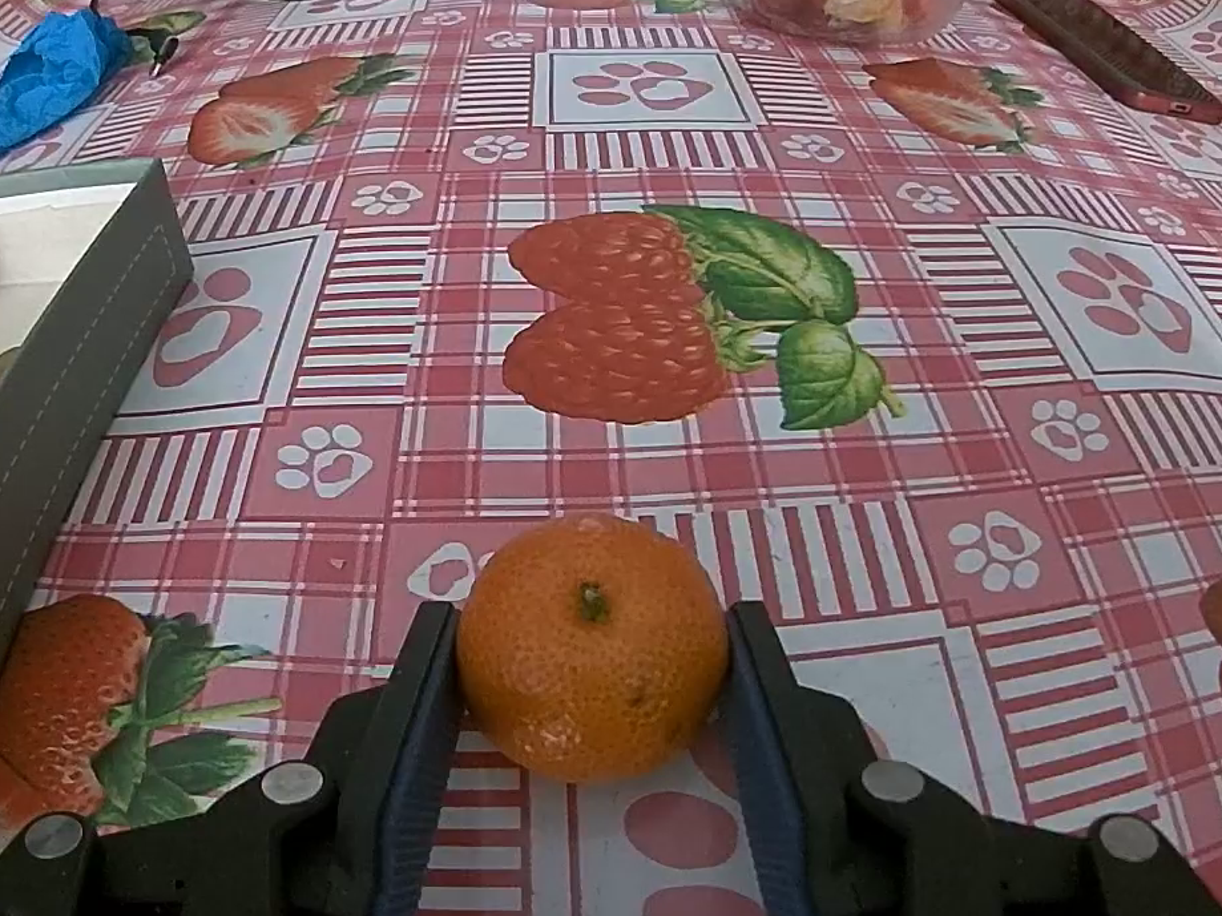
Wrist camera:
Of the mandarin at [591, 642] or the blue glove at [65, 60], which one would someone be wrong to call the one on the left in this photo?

The mandarin

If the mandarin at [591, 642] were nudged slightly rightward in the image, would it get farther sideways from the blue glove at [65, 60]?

Yes

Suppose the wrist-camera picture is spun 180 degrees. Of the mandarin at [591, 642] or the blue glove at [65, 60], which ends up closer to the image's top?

The mandarin

